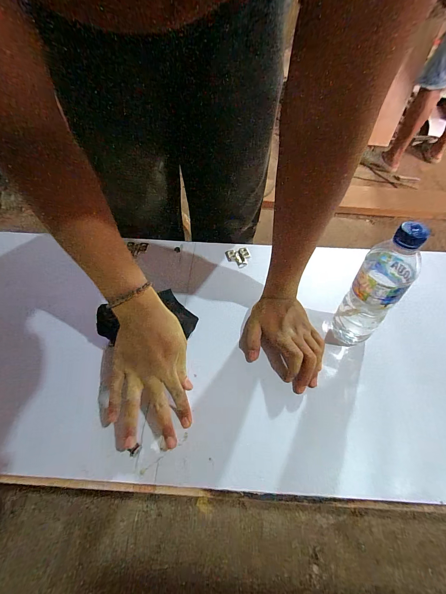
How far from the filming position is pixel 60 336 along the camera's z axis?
1.642 ft

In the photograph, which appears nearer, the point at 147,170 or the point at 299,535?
the point at 147,170

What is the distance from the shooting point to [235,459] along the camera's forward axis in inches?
14.44

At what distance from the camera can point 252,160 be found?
57.9 centimetres

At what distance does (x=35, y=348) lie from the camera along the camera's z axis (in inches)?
19.19

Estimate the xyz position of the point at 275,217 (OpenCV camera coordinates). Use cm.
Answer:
(7.8, -11.7, 40.3)

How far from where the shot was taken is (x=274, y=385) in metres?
0.432

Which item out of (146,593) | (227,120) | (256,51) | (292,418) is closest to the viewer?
(292,418)

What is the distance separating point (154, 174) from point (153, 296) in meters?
0.325

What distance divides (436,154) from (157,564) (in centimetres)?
273.6

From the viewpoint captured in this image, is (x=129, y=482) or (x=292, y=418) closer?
(x=129, y=482)

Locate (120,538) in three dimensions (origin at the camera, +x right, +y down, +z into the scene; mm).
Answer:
(-247, 584, 657)

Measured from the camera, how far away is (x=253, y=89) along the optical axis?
0.489 meters

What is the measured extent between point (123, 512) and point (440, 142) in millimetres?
2835

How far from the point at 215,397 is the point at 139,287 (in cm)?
20.3

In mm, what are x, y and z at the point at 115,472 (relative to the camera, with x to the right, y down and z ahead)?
(-140, 230, 357)

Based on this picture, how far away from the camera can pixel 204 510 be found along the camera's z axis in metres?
0.696

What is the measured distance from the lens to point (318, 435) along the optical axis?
386 millimetres

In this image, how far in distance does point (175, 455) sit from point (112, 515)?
505mm

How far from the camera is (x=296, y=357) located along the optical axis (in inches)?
16.43

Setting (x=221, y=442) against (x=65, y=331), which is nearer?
(x=221, y=442)

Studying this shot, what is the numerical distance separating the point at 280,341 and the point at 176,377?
0.175 meters

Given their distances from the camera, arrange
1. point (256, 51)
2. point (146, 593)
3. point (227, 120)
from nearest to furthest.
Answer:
point (256, 51) → point (227, 120) → point (146, 593)
